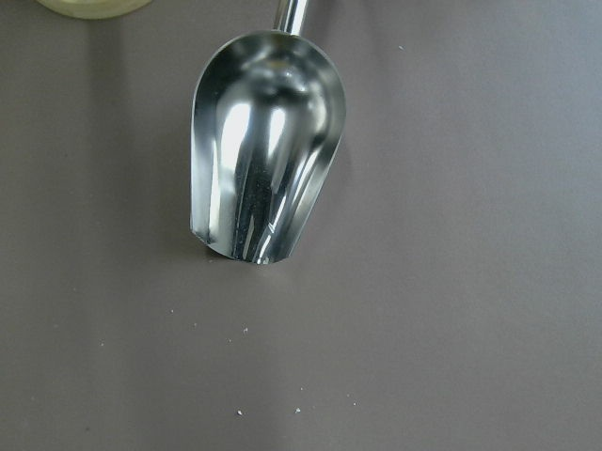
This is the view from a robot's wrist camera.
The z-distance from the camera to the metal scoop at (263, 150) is 28.3cm.
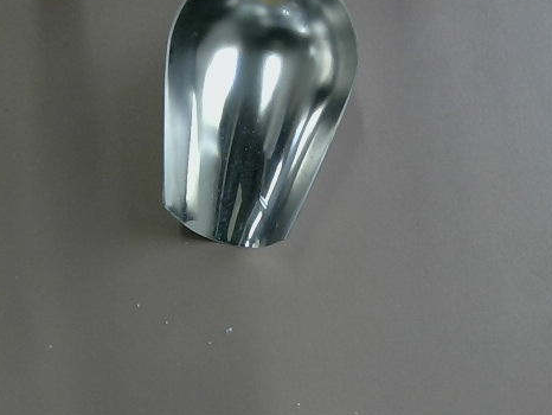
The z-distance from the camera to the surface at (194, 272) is 30.9cm.
